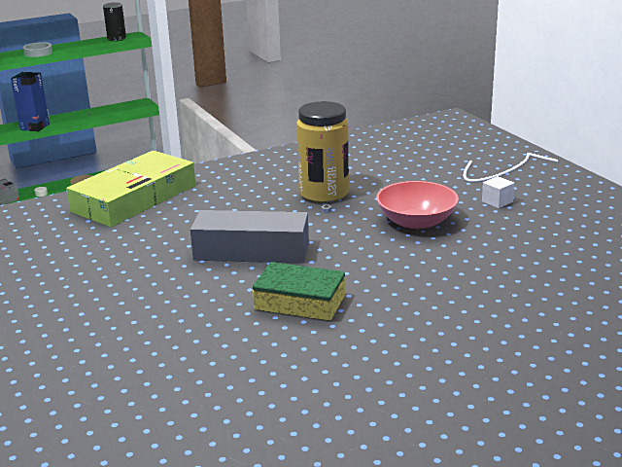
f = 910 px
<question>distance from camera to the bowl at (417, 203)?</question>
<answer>roughly 1.301m</answer>
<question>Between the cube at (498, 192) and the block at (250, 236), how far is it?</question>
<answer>roughly 0.372m</answer>
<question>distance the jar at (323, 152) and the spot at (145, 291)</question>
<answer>roughly 0.336m</answer>
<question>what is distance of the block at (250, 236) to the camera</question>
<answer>roughly 1.164m</answer>
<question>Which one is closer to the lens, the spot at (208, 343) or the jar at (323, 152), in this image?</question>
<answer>the spot at (208, 343)</answer>
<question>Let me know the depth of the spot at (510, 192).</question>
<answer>roughly 1.305m</answer>
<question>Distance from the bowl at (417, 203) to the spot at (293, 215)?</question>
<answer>roughly 0.207m</answer>
